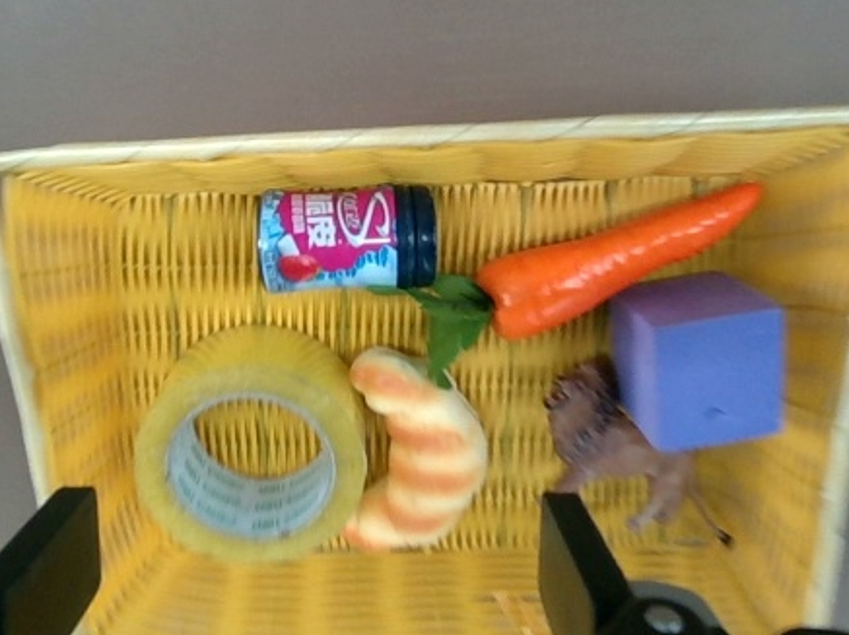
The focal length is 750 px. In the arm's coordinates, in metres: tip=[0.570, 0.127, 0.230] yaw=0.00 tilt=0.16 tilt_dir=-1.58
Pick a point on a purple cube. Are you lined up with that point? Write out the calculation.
Purple cube: pixel (694, 360)
Where the gripper would land: (347, 262)
Error right in the image ≈ 0.154 m
Error up in the image ≈ -0.044 m
Image right, in the arm's axes = (cos(yaw), sin(yaw)) = (cos(0.00), sin(0.00)) = (1.000, 0.000)
Image up, in the arm's axes = (-sin(yaw), cos(yaw)) = (0.000, 1.000)
Move = error right · image right + error up · image up = 0.154 · (1.000, 0.000) + (-0.044) · (0.000, 1.000) = (0.154, -0.044) m
Goal = tip + move = (0.570, 0.127) + (0.154, -0.044) = (0.724, 0.083) m
Length of the move = √(0.154² + (-0.044)²) = 0.160 m
Lined up (within 0.02 m)? 0.160 ≥ 0.02, so no
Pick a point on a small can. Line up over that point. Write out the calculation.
Small can: pixel (346, 241)
Where the gripper would land: (347, 262)
Error right in the image ≈ -0.001 m
Error up in the image ≈ 0.009 m
Image right, in the arm's axes = (cos(yaw), sin(yaw)) = (cos(0.00), sin(0.00)) = (1.000, 0.000)
Image up, in the arm's axes = (-sin(yaw), cos(yaw)) = (0.000, 1.000)
Move = error right · image right + error up · image up = -0.001 · (1.000, 0.000) + 0.009 · (0.000, 1.000) = (-0.001, 0.009) m
Goal = tip + move = (0.570, 0.127) + (-0.001, 0.009) = (0.569, 0.136) m
Length of the move = √((-0.001)² + 0.009²) = 0.009 m
Lined up already (within 0.02 m)? 0.009 < 0.02, so yes
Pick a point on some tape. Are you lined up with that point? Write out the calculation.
Tape: pixel (251, 441)
Where the gripper would land: (347, 262)
Error right in the image ≈ -0.057 m
Error up in the image ≈ -0.121 m
Image right, in the arm's axes = (cos(yaw), sin(yaw)) = (cos(0.00), sin(0.00)) = (1.000, 0.000)
Image up, in the arm's axes = (-sin(yaw), cos(yaw)) = (0.000, 1.000)
Move = error right · image right + error up · image up = -0.057 · (1.000, 0.000) + (-0.121) · (0.000, 1.000) = (-0.057, -0.121) m
Goal = tip + move = (0.570, 0.127) + (-0.057, -0.121) = (0.513, 0.006) m
Length of the move = √((-0.057)² + (-0.121)²) = 0.134 m
Lined up (within 0.02 m)? 0.134 ≥ 0.02, so no
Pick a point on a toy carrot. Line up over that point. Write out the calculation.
Toy carrot: pixel (605, 270)
Where the gripper would land: (347, 262)
Error right in the image ≈ 0.119 m
Error up in the image ≈ -0.011 m
Image right, in the arm's axes = (cos(yaw), sin(yaw)) = (cos(0.00), sin(0.00)) = (1.000, 0.000)
Image up, in the arm's axes = (-sin(yaw), cos(yaw)) = (0.000, 1.000)
Move = error right · image right + error up · image up = 0.119 · (1.000, 0.000) + (-0.011) · (0.000, 1.000) = (0.119, -0.011) m
Goal = tip + move = (0.570, 0.127) + (0.119, -0.011) = (0.689, 0.116) m
Length of the move = √(0.119² + (-0.011)²) = 0.120 m
Lined up already (within 0.02 m)? 0.120 ≥ 0.02, so no
